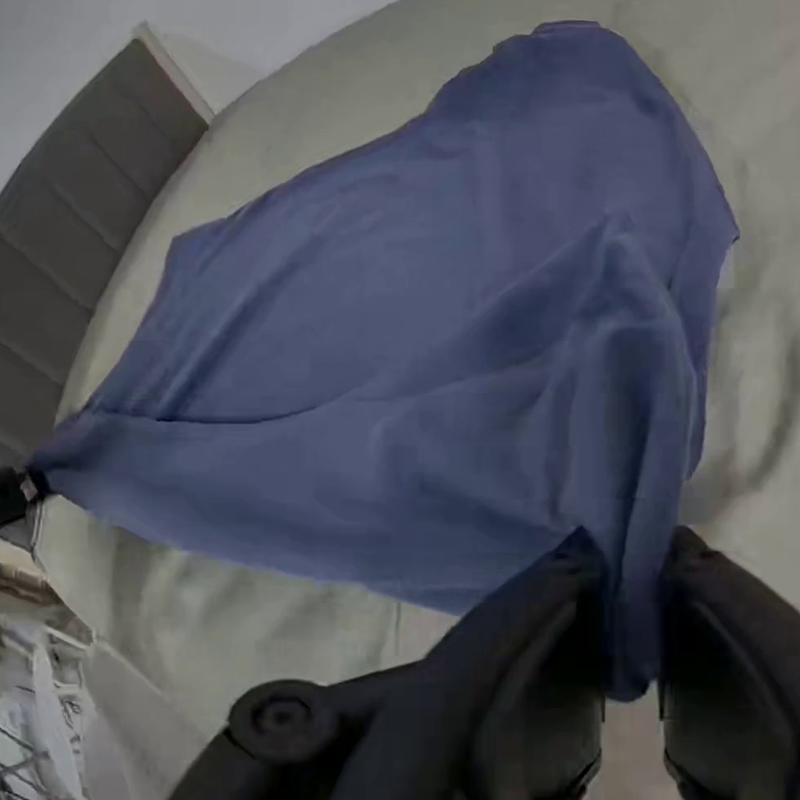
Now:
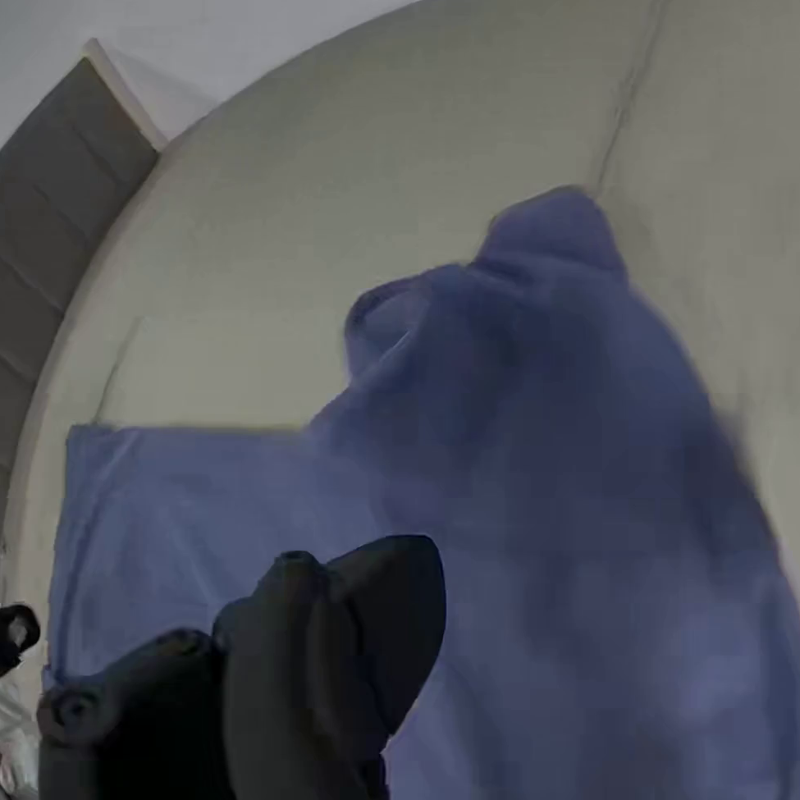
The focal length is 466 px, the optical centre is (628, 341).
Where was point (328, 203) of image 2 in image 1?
[403, 93]
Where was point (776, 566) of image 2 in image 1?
[705, 189]
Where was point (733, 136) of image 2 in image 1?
[687, 25]
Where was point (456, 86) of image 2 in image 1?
[494, 22]
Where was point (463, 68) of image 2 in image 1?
[497, 12]
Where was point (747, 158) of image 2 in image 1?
[695, 34]
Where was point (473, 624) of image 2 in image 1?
[512, 247]
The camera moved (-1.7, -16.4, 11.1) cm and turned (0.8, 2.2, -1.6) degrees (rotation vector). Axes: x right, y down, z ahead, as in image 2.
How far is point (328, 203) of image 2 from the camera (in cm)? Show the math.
Same point in image 1: (403, 93)
Lens distortion: too large to triangulate
Depth by eye ≈ 31.2 cm
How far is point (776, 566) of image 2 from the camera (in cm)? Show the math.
Same point in image 1: (705, 189)
Lens distortion: too large to triangulate
Depth by eye ≈ 15.0 cm
